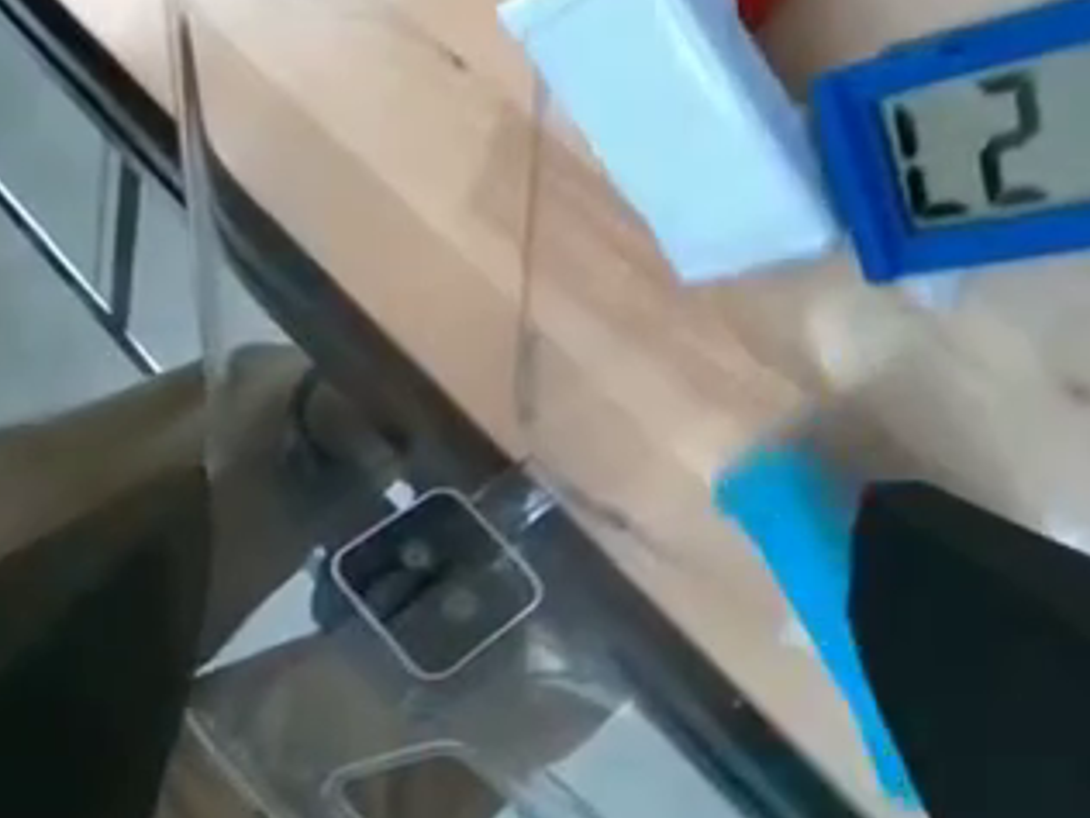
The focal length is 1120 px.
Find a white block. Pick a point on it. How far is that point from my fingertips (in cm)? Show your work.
Where the fingertips would meet: pixel (539, 509), depth ~ 10.9 cm
White block: pixel (688, 101), depth ~ 17.8 cm
Ahead = object depth - fingertip depth = 17.8 - 10.9 = 6.9 cm
Right of the fingertips ~ 3.0 cm
Down from the fingertips ~ -5.3 cm
Distance = sqrt(ahead**2 + right**2 + down**2) = sqrt(6.9**2 + 3.0**2 + (-5.3)**2) = 9.2 cm
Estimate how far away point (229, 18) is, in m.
0.32
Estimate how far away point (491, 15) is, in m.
0.24
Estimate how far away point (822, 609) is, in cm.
20.6
